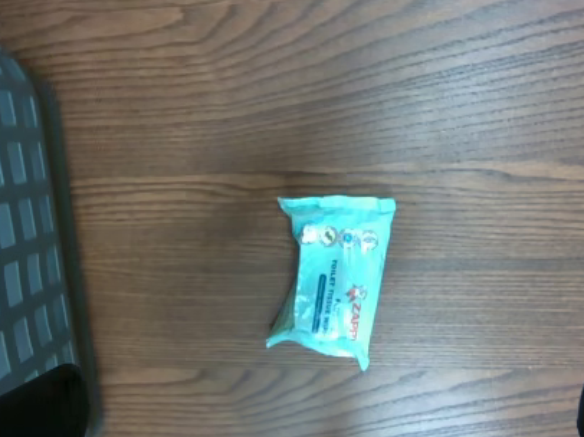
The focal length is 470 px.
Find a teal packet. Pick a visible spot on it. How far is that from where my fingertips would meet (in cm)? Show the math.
Where the fingertips would meet: at (322, 391), depth ≈ 9.5 cm
Teal packet: at (341, 224), depth ≈ 34.3 cm
Ahead = object depth - fingertip depth = 34.3 - 9.5 = 24.8 cm
Right of the fingertips ≈ 1.2 cm
Down from the fingertips ≈ -3.5 cm
Total distance = √(ahead² + right² + down²) = √(24.8² + 1.2² + (-3.5)²) = 25.1 cm
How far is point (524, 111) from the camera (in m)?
0.33
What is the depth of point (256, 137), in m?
0.35
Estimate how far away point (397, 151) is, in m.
0.34
